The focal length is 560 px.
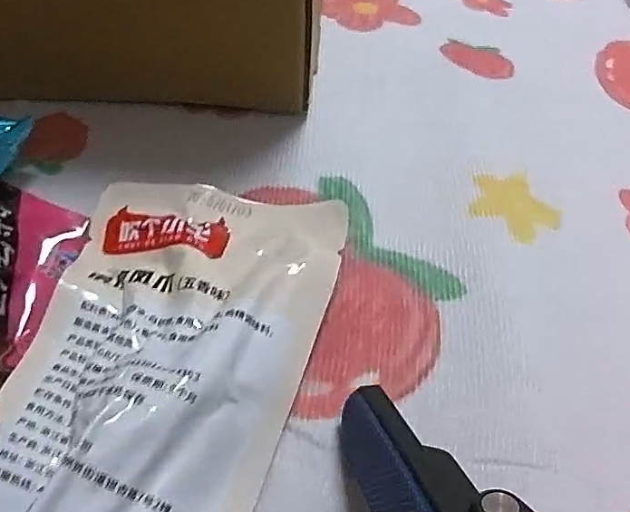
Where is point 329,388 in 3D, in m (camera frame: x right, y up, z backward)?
(0.004, -0.031, -0.131)

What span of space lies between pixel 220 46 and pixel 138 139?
0.044 m

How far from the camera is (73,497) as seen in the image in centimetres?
9.5

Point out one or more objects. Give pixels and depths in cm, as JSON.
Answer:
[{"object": "long white pouch", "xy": [147, 420], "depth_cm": 10.8}, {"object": "strawberry-print bed", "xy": [591, 275], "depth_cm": 15.9}]

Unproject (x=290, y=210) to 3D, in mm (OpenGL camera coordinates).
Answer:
(-7, 13, -158)

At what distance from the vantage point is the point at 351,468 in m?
0.119

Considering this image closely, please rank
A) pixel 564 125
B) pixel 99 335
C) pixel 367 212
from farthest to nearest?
pixel 564 125, pixel 367 212, pixel 99 335

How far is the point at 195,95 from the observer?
0.192 m

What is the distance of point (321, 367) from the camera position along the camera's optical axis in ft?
0.442

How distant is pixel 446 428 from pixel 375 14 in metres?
0.204

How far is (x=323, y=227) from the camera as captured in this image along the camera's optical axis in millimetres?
155

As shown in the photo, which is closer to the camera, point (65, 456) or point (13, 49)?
point (65, 456)

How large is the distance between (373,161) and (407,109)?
0.035 metres

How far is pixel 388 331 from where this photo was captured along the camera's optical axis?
0.468ft

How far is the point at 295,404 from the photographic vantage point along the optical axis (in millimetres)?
128

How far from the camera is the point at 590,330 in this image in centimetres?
14.6

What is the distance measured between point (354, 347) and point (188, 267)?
46mm

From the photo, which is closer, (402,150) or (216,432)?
(216,432)
